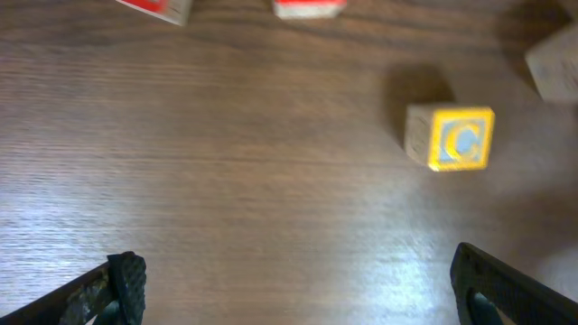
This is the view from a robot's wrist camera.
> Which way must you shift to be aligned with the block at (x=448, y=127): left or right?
Right
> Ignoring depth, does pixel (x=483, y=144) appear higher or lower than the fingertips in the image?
Higher
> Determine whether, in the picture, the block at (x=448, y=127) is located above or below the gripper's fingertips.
Above
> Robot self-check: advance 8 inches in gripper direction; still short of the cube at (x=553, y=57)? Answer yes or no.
No
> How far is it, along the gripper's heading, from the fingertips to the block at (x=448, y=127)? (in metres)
0.066 metres
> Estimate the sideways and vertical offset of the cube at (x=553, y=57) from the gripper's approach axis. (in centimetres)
13.5 centimetres to the right / 5.5 centimetres up
